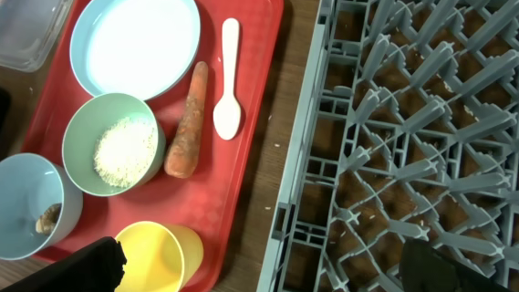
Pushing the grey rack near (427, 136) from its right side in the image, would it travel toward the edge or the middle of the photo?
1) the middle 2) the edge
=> 1)
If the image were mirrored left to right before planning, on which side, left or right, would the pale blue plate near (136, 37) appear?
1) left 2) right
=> 2)
